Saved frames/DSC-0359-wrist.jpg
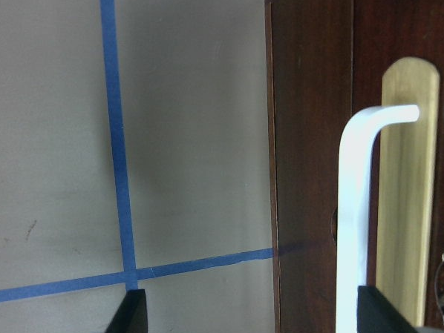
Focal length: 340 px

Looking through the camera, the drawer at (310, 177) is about 25.2 centimetres away.
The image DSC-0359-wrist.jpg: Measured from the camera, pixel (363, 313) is 13.8 centimetres away.
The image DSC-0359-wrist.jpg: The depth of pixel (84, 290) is 28.2 centimetres.
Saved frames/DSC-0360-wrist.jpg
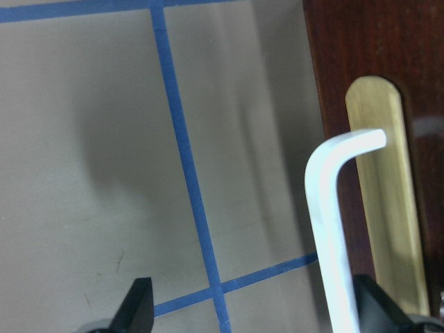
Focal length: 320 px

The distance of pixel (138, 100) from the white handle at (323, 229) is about 17.0 centimetres.
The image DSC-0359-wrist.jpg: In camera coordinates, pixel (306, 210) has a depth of 26.2 centimetres.
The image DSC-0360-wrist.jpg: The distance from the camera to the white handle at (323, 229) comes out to 14.5 centimetres.
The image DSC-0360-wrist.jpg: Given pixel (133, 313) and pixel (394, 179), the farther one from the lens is pixel (394, 179).
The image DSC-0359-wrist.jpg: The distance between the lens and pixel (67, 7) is 24.9 centimetres.
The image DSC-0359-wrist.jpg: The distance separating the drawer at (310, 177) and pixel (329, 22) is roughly 10.4 centimetres.
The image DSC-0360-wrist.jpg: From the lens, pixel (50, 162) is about 23.4 centimetres away.
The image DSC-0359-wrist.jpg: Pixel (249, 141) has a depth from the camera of 30.5 centimetres.
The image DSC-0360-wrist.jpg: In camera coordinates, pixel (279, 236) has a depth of 29.3 centimetres.
